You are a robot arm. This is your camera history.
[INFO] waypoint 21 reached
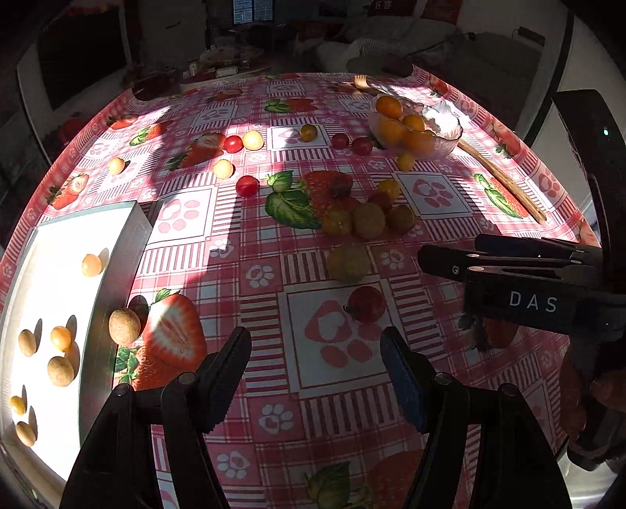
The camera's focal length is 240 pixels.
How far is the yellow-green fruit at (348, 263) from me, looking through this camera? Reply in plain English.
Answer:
Close to 5.9 in.
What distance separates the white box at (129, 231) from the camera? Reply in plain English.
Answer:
About 5.8 in from the camera.
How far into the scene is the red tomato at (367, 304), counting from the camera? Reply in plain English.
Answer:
5.4 in from the camera.
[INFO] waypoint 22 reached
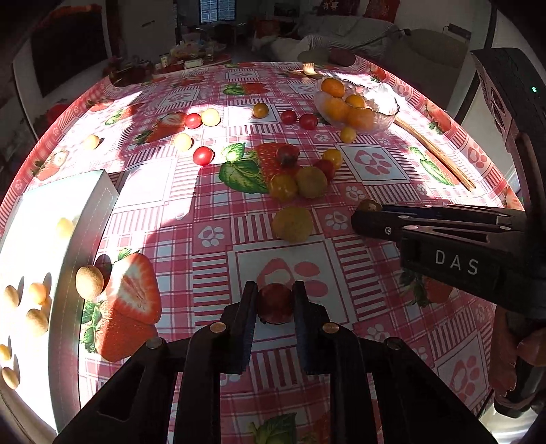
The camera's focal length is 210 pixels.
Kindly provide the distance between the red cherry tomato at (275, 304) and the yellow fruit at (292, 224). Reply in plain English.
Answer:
Estimated: 2.1 in.
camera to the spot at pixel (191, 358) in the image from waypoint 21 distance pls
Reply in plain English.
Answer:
Looks like 5.1 in.
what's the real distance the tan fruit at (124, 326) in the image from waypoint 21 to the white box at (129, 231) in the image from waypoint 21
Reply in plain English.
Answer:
Roughly 3.0 in.
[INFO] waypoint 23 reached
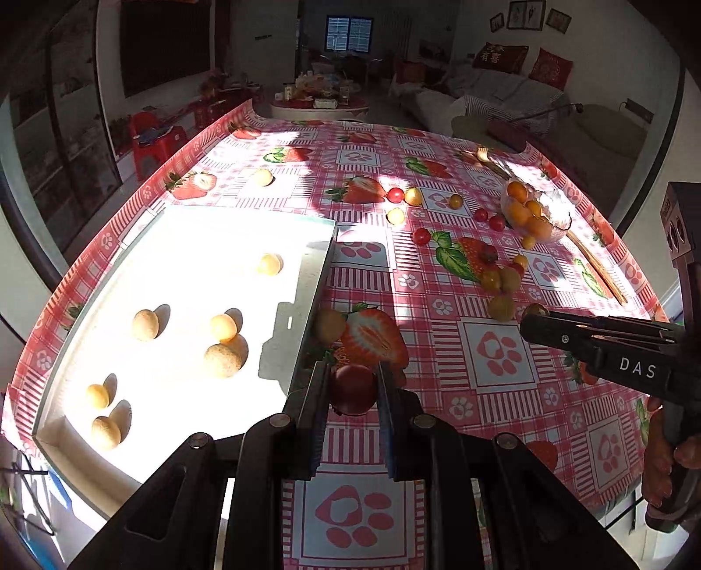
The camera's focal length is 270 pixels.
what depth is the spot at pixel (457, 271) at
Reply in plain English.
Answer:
It's roughly 10.5 in from the lens.
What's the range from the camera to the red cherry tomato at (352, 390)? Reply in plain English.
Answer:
Looks like 4.2 in.
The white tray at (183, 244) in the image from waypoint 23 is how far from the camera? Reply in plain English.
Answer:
Estimated at 9.9 in.
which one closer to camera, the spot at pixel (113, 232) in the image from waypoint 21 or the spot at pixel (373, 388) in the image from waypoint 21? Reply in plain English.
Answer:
the spot at pixel (373, 388) in the image from waypoint 21
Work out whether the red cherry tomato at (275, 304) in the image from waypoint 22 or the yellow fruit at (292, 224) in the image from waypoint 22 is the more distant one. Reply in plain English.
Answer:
Farther: the yellow fruit
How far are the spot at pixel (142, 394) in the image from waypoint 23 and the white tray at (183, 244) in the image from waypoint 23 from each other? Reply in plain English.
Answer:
Around 6.6 in, point to point.
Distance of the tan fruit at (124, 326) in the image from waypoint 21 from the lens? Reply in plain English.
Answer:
That's 4.6 in.
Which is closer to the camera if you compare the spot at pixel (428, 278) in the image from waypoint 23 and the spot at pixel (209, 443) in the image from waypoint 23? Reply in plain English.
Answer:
The spot at pixel (209, 443) in the image from waypoint 23 sits closer.
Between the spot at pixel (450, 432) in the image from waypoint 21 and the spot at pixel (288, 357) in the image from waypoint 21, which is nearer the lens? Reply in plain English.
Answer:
the spot at pixel (450, 432) in the image from waypoint 21
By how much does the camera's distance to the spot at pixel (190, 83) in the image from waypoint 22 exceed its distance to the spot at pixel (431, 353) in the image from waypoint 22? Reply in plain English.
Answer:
About 9.7 in.
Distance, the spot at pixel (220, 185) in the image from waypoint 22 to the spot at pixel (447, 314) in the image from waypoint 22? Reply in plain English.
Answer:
8.8 in or so.
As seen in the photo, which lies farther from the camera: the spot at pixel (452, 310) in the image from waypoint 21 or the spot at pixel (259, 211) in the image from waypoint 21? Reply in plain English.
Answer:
My answer is the spot at pixel (259, 211) in the image from waypoint 21.
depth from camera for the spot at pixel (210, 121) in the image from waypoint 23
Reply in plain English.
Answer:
The spot at pixel (210, 121) in the image from waypoint 23 sits about 87.8 in away.
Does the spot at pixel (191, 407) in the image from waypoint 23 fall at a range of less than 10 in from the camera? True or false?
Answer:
True
